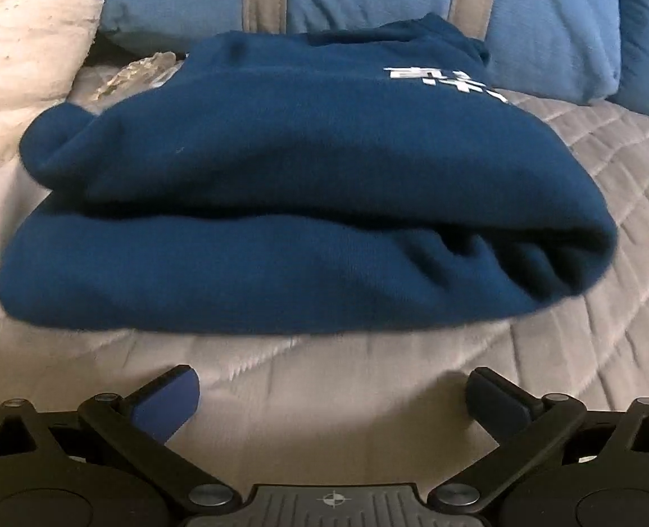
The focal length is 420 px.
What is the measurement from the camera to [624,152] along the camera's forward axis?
10.98 inches

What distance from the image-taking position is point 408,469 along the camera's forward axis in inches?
4.59

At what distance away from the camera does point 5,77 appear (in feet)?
0.73

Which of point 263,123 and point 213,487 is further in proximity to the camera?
point 263,123

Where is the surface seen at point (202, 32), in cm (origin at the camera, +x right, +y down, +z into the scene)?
(-12.3, -23.2, 35.5)

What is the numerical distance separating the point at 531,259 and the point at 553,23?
32.8 centimetres

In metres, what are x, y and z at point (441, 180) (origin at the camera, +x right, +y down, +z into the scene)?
(0.038, -0.027, 0.129)

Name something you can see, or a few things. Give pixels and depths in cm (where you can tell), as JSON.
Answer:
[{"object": "dark blue sweatshirt", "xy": [293, 194]}, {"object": "grey quilted bedspread", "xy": [647, 295], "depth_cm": 16.5}]

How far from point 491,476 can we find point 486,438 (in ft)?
0.23

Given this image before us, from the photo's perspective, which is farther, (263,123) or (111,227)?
(111,227)

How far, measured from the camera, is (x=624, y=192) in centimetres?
23.2

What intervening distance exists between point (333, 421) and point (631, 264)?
18.1 cm

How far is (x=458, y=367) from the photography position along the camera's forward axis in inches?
5.67

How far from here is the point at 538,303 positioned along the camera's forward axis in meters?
0.15

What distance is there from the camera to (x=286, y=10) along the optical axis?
0.34m

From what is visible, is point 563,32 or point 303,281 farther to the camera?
point 563,32

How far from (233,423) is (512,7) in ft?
1.36

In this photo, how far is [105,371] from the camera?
141mm
